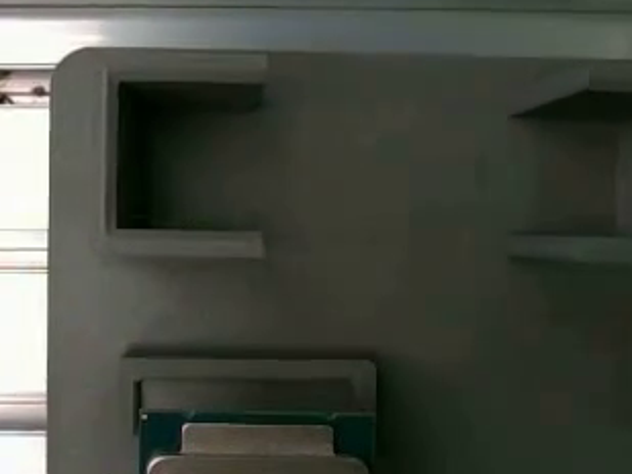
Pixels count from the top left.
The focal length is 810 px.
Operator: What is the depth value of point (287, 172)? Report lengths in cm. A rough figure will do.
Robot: approximately 19 cm
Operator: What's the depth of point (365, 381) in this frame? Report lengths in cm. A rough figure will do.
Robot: approximately 18 cm
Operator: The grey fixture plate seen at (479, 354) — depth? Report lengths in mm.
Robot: approximately 198 mm
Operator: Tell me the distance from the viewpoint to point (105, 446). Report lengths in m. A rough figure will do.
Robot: approximately 0.19 m
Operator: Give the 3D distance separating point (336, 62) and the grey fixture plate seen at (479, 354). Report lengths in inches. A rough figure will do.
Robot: approximately 3 in
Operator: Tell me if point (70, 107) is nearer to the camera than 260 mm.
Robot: yes
